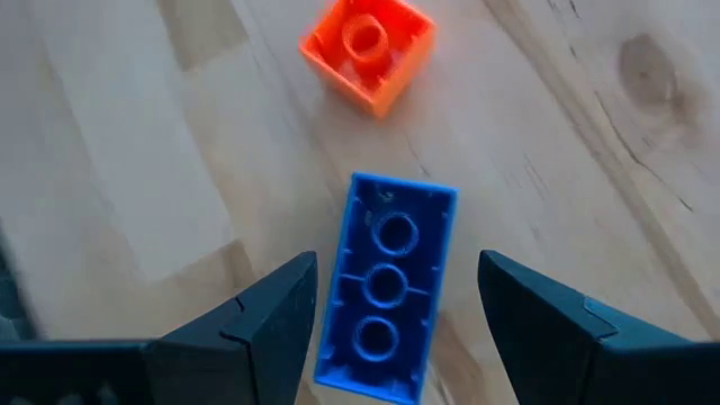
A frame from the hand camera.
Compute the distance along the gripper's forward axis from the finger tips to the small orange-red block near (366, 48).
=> about 3.2 cm
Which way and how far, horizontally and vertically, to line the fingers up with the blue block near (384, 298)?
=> left by 0.6 cm, down by 0.9 cm
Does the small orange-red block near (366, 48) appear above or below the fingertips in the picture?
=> above
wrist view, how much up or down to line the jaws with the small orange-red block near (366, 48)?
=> up by 6.1 cm
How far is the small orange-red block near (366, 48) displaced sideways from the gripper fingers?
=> left by 1.1 cm
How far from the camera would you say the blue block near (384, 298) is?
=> about 10.9 cm
